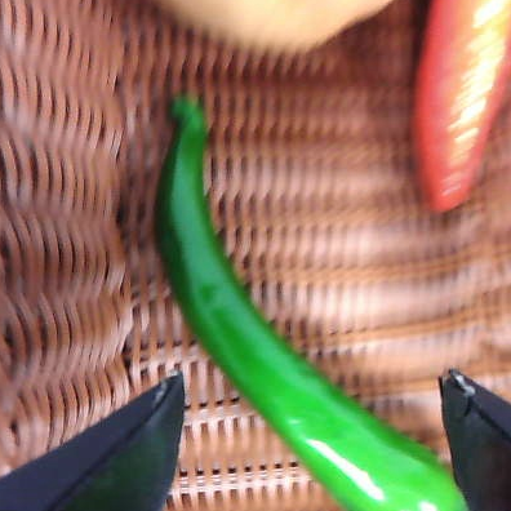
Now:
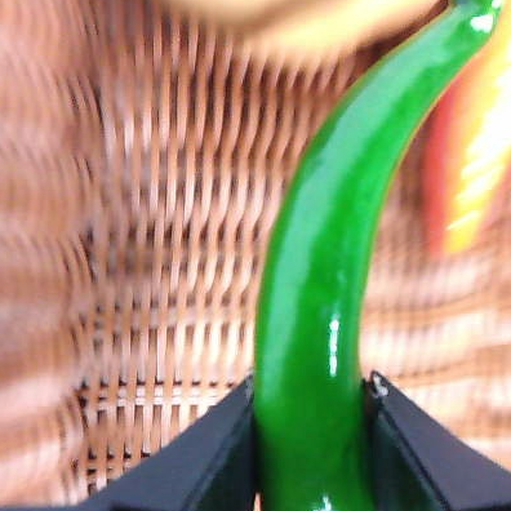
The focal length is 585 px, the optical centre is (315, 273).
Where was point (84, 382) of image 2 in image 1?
[126, 345]
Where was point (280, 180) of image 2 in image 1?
[284, 156]
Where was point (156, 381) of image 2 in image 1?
[190, 341]
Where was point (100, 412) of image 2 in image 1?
[142, 371]
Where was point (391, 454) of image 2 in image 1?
on the gripper
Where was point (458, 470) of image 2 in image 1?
on the gripper
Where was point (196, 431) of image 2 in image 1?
on the gripper
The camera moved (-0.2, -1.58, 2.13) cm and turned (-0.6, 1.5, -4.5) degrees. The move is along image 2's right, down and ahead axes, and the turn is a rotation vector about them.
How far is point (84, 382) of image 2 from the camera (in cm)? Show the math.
In image 1: (126, 345)
Lens distortion: small
Corrected for the turn = (126, 345) rotated by (0.6, -1.5, 4.5) degrees = (104, 324)
Shift in y = 324 − 382 = -58 px
Pixels from centre = 324 − 273 = 51 px
Depth = (focal length × move down − pixels from centre × move ahead) ÷ shift = (585 × (-1.58) − 51 × 2.13) ÷ (-58) = (-924.3 − 108.63) ÷ (-58) = -1032.93 ÷ (-58) = 17.8 cm
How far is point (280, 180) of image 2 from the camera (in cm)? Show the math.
In image 1: (284, 156)
Lens distortion: small
Corrected for the turn = (284, 156) rotated by (0.6, -1.5, 4.5) degrees = (278, 147)
Shift in y = 147 − 180 = -33 px
Pixels from centre = 147 − 273 = -126 px
Depth = (focal length × move down − pixels from centre × move ahead) ÷ shift = (585 × (-1.58) − (-126) × 2.13) ÷ (-33) = (-924.3 − (-268.38)) ÷ (-33) = -655.92 ÷ (-33) = 19.9 cm
